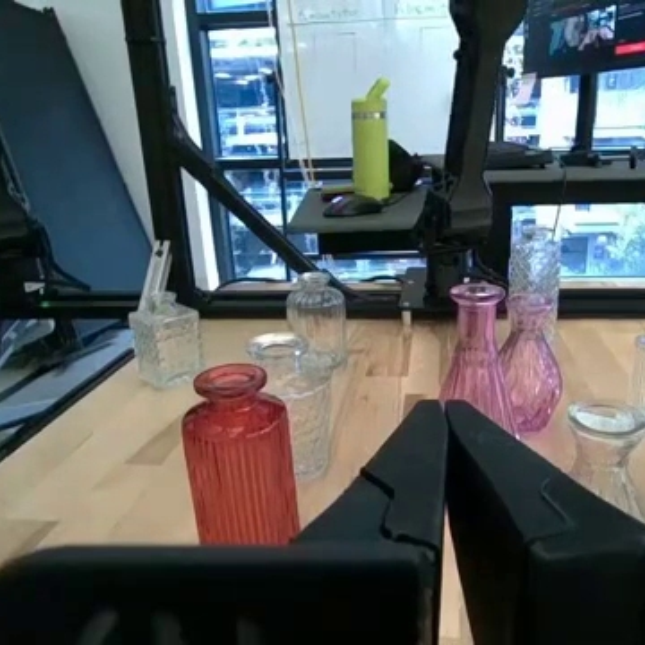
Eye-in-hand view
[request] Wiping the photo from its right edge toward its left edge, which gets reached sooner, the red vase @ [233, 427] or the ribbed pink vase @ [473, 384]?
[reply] the ribbed pink vase
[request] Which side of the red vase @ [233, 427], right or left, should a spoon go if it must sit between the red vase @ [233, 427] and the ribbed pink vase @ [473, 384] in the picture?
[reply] right
